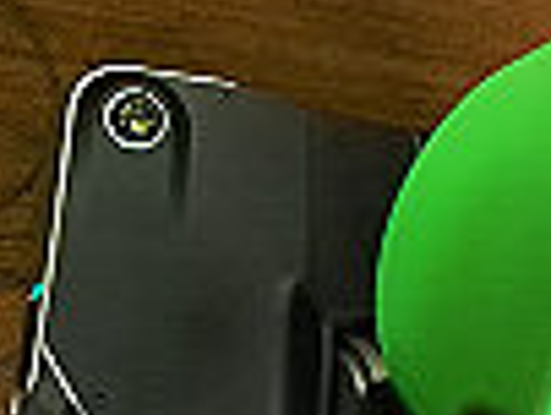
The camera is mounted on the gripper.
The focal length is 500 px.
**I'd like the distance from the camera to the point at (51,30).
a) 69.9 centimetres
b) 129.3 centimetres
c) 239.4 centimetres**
a) 69.9 centimetres

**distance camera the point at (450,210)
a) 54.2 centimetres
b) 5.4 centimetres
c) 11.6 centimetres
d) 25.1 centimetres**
c) 11.6 centimetres

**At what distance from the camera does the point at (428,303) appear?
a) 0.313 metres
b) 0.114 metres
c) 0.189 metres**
b) 0.114 metres

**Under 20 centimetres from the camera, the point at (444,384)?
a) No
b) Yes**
b) Yes

